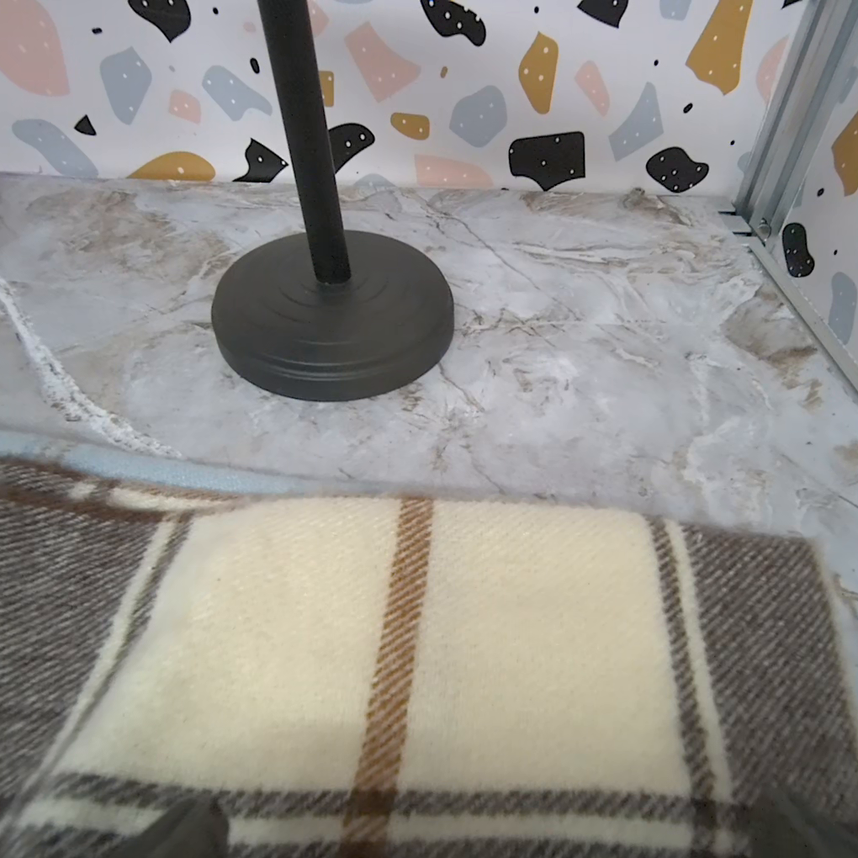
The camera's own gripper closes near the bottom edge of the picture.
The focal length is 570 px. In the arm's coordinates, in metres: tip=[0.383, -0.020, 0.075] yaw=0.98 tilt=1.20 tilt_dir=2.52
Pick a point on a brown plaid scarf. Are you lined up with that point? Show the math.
Brown plaid scarf: pixel (480, 706)
Going straight down, the gripper lands at: (490, 849)
Offset right in the image ≈ -0.003 m
Offset up in the image ≈ 0.026 m
Image right, in the arm's axes = (cos(yaw), sin(yaw)) = (cos(0.98), sin(0.98)) = (0.557, 0.830)
Image up, in the arm's axes = (-sin(yaw), cos(yaw)) = (-0.830, 0.557)
Move = offset right * image right + offset up * image up = -0.003 * (0.557, 0.830) + 0.026 * (-0.830, 0.557) = (-0.023, 0.012) m
Goal = tip + move = (0.383, -0.020) + (-0.023, 0.012) = (0.360, -0.008) m
Length of the move = sqrt((-0.023)^2 + 0.012^2) = 0.026 m
Lined up (within 0.02 m)? 0.026 >= 0.02, so no
